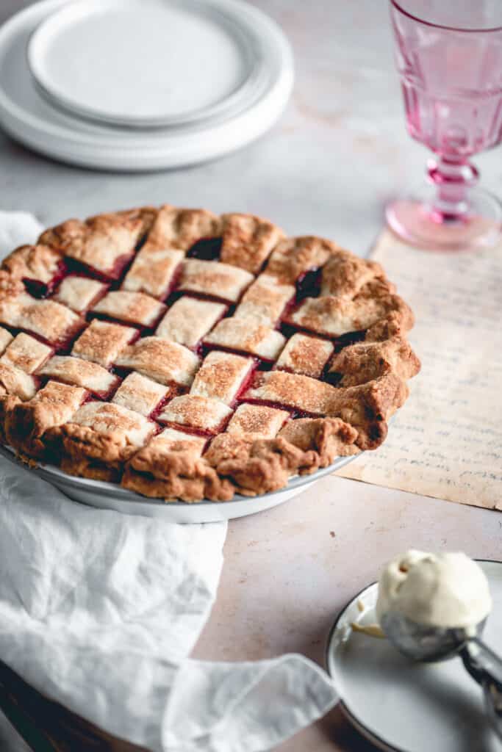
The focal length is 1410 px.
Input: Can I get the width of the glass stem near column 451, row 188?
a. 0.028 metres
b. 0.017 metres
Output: a. 0.028 metres
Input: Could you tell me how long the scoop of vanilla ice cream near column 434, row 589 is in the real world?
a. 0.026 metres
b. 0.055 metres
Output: b. 0.055 metres
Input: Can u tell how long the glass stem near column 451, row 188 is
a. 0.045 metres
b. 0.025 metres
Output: a. 0.045 metres
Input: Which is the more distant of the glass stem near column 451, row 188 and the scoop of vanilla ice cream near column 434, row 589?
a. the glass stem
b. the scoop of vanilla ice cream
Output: a. the glass stem
